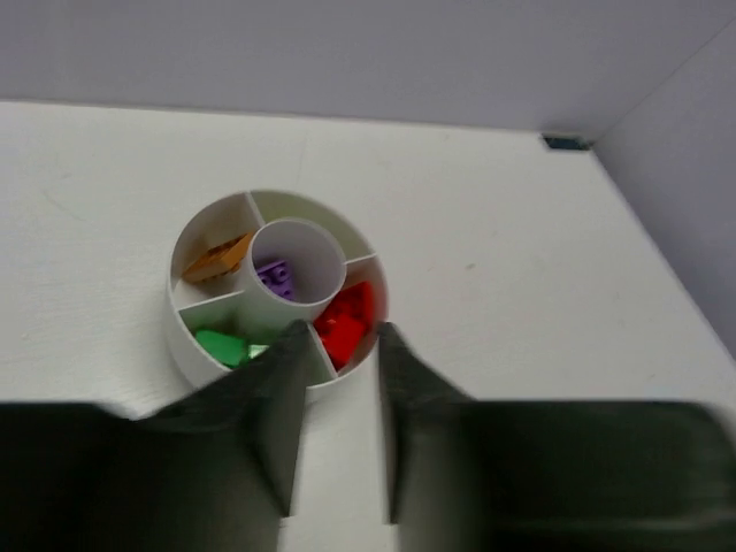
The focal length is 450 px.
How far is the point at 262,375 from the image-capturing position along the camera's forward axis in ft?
0.312

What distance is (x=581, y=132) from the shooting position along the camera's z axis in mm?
773

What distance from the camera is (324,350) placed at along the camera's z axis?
0.287 m

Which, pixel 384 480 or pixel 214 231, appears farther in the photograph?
pixel 384 480

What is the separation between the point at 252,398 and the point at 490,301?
44.7 cm

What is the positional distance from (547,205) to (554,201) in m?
0.019

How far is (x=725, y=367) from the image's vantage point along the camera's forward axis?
0.622 meters

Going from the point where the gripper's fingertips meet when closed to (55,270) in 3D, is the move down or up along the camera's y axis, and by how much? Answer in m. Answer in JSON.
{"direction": "up", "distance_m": 0.024}

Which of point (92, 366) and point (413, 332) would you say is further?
point (413, 332)

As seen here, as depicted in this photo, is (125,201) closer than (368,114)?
Yes

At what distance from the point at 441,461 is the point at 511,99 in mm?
672

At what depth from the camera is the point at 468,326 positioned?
1.537 ft

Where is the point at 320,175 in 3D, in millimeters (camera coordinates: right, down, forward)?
(-42, -113, 487)

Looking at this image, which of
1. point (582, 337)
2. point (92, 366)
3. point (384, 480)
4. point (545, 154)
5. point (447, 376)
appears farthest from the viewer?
point (545, 154)

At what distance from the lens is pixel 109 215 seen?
36.9 centimetres

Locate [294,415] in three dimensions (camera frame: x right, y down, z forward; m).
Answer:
(-0.016, 0.033, 0.111)

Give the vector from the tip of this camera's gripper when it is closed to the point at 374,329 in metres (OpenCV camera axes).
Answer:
(0.016, 0.017, 0.164)

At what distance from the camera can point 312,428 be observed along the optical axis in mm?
353

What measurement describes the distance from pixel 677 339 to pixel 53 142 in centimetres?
75.7

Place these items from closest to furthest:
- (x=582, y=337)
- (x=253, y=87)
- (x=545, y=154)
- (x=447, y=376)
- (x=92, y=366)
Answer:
(x=92, y=366)
(x=447, y=376)
(x=253, y=87)
(x=582, y=337)
(x=545, y=154)

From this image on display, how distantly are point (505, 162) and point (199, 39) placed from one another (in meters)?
0.432

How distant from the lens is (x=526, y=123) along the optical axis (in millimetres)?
693

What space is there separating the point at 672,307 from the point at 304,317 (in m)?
0.601

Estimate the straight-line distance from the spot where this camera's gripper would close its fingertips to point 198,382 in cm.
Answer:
18.3

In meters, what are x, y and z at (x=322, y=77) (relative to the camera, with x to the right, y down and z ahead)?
(-0.039, -0.217, 0.481)

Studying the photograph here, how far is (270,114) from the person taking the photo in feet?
1.642

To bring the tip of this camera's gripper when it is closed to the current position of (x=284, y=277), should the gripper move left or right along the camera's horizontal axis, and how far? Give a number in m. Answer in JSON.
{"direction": "left", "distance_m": 0.048}
